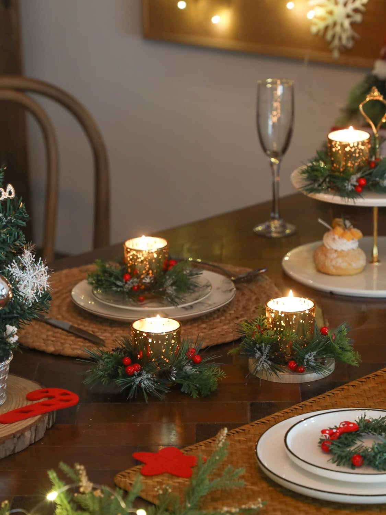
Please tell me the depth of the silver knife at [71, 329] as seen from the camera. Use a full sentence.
The silver knife at [71, 329] is at a depth of 1.38 m.
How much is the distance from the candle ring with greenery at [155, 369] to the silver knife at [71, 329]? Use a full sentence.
Measured in 3D, the distance from the candle ring with greenery at [155, 369] to the silver knife at [71, 329] is 0.19 m.
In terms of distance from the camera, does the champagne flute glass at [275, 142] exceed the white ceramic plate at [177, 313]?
Yes.
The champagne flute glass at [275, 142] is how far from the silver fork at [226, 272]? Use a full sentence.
As the crow flies, the silver fork at [226, 272] to the champagne flute glass at [275, 142] is 0.33 m.
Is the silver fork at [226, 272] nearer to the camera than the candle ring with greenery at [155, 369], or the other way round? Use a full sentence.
Between the candle ring with greenery at [155, 369] and the silver fork at [226, 272], the lens is nearest to the candle ring with greenery.
